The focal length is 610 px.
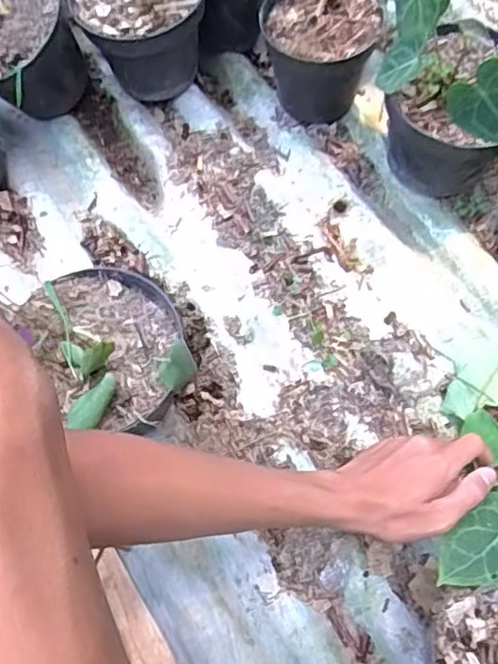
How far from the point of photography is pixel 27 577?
0.684 feet

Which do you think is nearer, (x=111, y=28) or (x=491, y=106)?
(x=491, y=106)

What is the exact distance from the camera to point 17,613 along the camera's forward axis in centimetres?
20.4

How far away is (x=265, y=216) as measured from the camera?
0.685 meters

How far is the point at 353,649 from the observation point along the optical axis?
19.89 inches

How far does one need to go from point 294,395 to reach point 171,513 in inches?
9.63

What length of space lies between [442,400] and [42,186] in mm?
495

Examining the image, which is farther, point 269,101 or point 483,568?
point 269,101

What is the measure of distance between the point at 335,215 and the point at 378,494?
1.153 feet

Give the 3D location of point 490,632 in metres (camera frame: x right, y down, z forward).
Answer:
(0.174, 0.217, 0.419)

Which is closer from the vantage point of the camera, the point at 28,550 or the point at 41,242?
the point at 28,550

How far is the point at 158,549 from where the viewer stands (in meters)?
0.529

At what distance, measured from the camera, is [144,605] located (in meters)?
0.516

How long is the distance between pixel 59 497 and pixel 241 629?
0.355m

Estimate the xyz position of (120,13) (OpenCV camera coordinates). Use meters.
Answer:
(-0.137, -0.336, 0.683)

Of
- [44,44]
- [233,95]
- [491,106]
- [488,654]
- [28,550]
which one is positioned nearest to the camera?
[28,550]

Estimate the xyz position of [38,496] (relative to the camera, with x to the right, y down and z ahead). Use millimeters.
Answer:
(-79, 62, 221)

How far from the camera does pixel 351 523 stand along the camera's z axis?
1.487ft

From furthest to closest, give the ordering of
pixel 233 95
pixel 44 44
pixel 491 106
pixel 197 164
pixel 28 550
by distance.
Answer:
pixel 233 95
pixel 197 164
pixel 44 44
pixel 491 106
pixel 28 550

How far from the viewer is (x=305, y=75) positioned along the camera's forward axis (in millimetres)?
687

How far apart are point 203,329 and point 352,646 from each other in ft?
1.080

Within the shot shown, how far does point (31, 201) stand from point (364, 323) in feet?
1.281

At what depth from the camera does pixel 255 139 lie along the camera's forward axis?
0.759 meters
